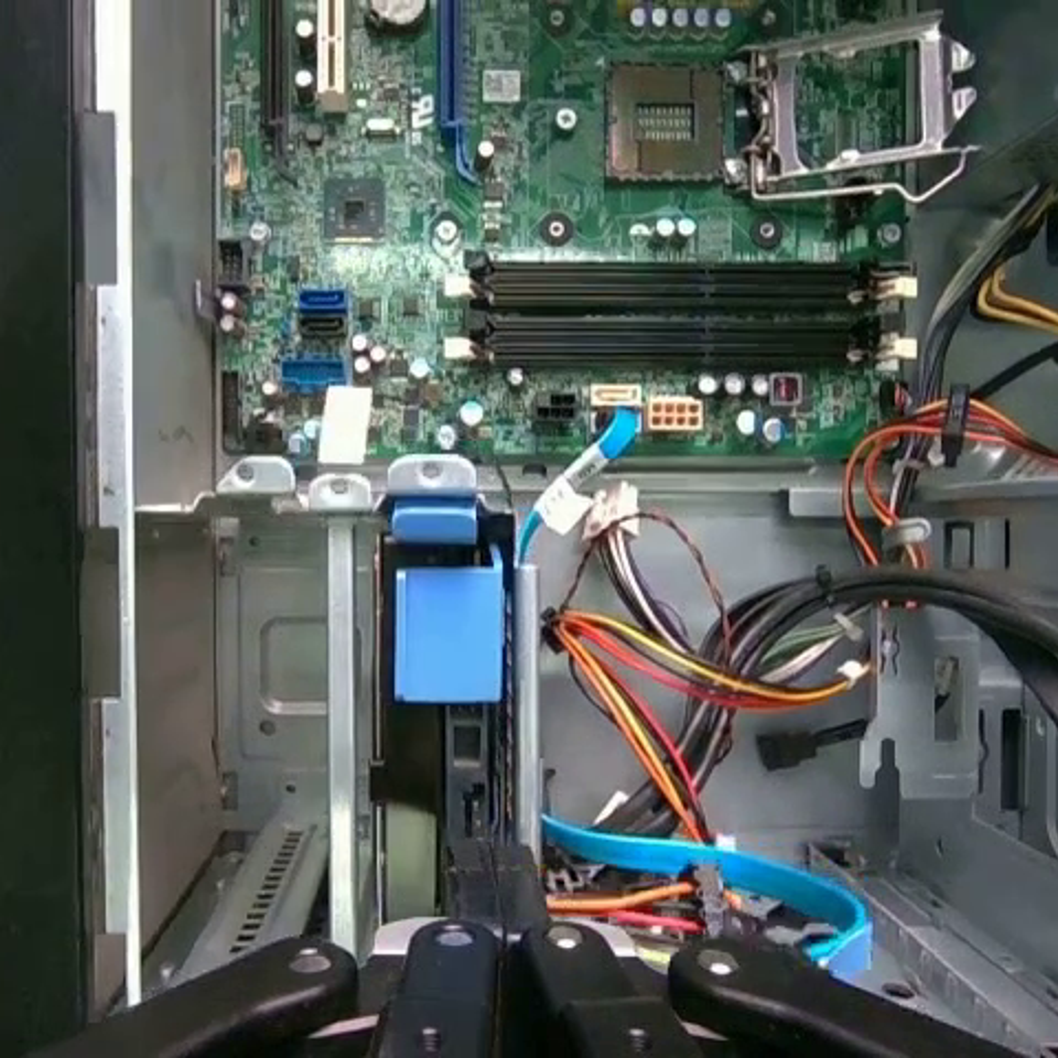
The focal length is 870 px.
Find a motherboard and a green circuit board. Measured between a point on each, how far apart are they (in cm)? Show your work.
Motherboard: at (492, 221), depth ≈ 30.6 cm
Green circuit board: at (344, 203), depth ≈ 30.6 cm
Gap in the image plane ≈ 5.2 cm
Depth gap = 30.6 − 30.6 = 0.0 cm
Distance = √(gap in the image plane² + depth gap²) = √(5.2² + 0.0²) = 5.2 cm
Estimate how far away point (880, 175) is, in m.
0.298
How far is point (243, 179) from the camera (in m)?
0.305
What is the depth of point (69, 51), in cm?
15.2
